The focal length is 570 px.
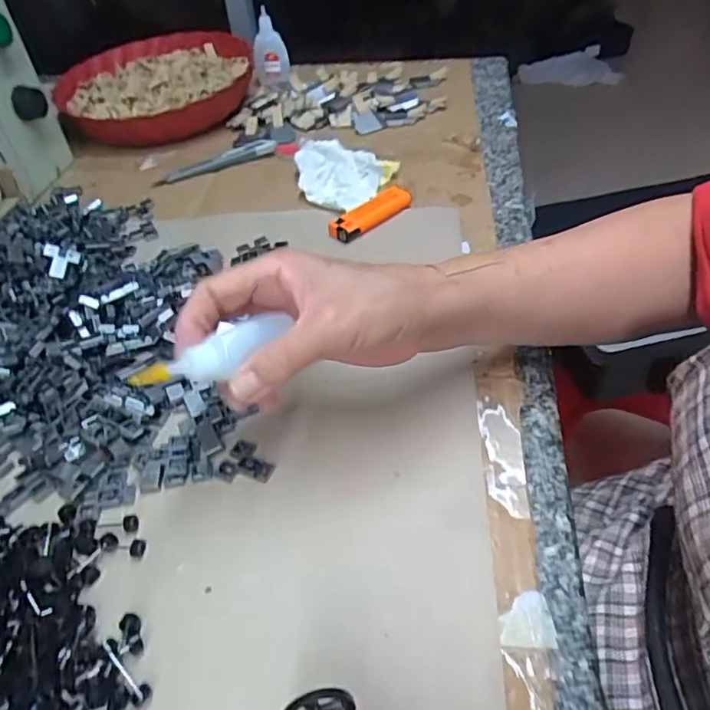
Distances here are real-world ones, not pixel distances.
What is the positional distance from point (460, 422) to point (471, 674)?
139 millimetres

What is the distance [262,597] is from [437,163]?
0.430 metres

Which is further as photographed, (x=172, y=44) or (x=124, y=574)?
(x=172, y=44)

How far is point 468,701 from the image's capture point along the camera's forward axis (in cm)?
24.4

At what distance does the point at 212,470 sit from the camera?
33.3 cm

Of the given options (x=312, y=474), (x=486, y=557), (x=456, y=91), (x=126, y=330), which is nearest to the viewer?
(x=486, y=557)

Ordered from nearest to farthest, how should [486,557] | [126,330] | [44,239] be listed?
[486,557]
[126,330]
[44,239]

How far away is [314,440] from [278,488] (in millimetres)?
36

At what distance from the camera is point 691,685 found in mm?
258

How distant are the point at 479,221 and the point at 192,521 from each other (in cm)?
34.0

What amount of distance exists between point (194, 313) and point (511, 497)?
0.193 metres

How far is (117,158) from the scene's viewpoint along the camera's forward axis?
0.631 m

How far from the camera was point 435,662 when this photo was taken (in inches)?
10.06

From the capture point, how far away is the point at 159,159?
2.026 ft

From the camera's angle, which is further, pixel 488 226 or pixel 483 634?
pixel 488 226

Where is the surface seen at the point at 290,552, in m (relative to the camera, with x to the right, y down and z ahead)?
(-0.033, 0.101, 0.293)

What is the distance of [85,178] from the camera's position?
60.6 cm

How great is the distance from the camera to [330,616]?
271 millimetres

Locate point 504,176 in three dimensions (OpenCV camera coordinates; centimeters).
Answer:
(14.8, -17.6, 56.3)

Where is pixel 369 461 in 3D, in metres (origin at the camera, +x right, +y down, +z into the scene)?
(0.008, 0.062, 0.329)

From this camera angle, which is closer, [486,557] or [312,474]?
[486,557]

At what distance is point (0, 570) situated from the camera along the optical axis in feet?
0.914

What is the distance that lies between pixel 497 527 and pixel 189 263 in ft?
1.007
